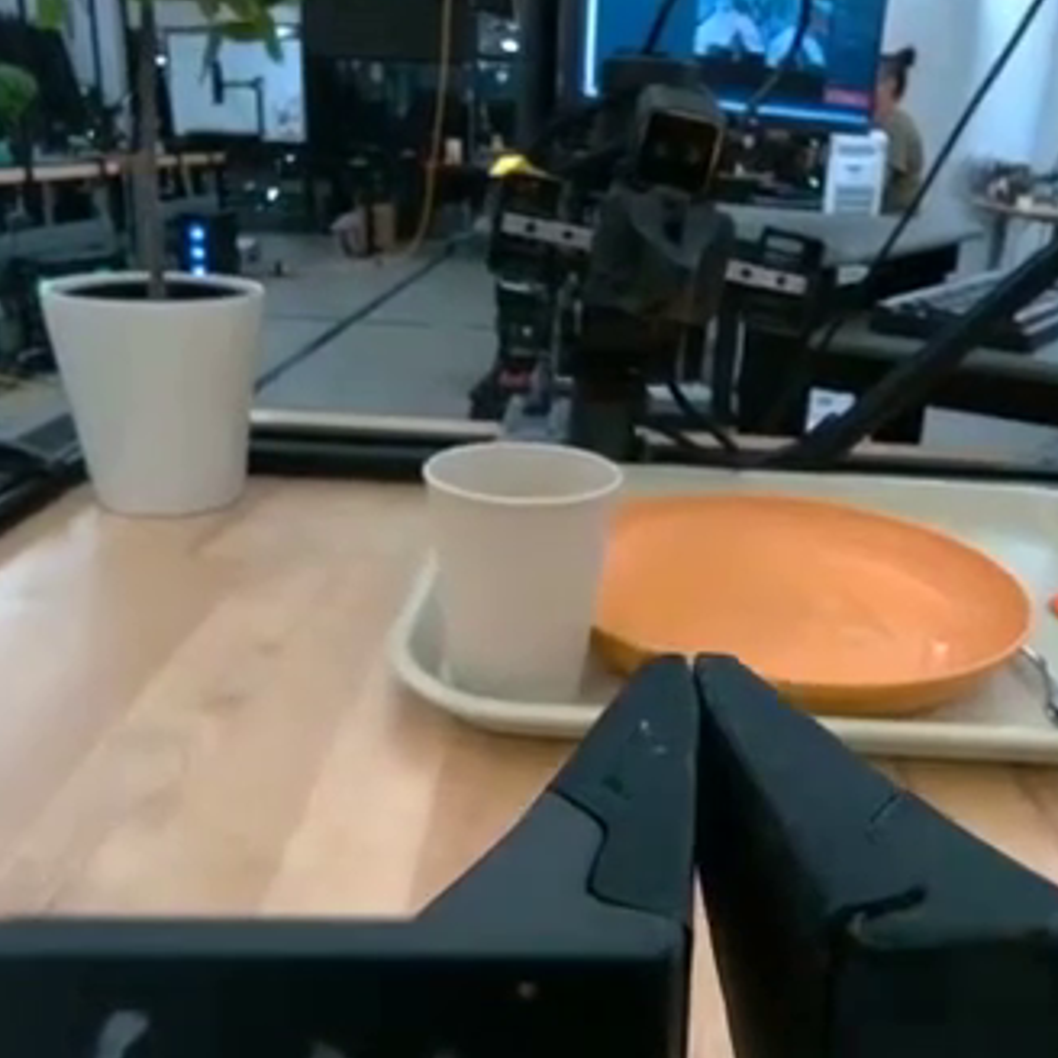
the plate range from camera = 0.564 m
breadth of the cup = 0.067 m
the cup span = 0.114 m
